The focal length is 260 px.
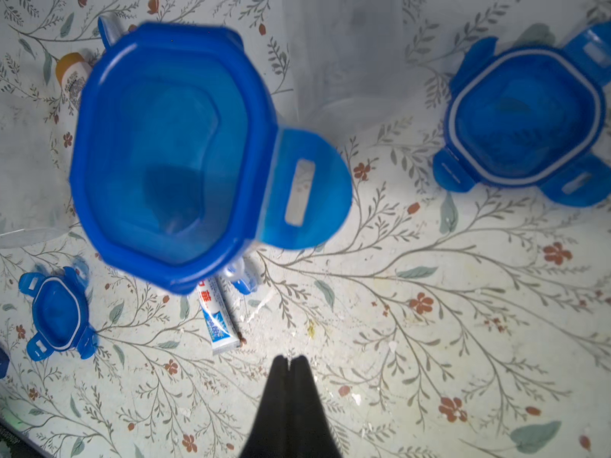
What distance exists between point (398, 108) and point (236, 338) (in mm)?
234

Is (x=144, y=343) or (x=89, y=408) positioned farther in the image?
(x=89, y=408)

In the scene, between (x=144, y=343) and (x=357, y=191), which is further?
(x=144, y=343)

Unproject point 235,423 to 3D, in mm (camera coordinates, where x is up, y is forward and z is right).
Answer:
(-177, 250, -69)

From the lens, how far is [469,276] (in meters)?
0.197

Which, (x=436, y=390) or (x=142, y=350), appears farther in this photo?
(x=142, y=350)

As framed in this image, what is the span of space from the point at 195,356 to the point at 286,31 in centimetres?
30.3

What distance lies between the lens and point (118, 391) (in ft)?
0.937

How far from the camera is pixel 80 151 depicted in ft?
0.296

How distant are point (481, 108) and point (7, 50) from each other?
1.815ft

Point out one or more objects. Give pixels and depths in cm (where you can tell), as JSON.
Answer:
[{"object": "blue clip lid", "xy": [172, 151]}, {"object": "loose blue lid", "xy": [525, 114], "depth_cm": 18.3}]

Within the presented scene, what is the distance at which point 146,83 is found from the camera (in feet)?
0.283

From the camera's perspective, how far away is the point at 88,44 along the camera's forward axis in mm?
280

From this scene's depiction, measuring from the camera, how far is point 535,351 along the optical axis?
0.189 m

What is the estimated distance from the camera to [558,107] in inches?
7.05

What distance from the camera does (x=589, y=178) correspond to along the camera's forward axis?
17.3 cm

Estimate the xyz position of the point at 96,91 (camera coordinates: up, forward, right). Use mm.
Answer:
(45, 86, -74)

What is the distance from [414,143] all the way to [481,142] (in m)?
0.044
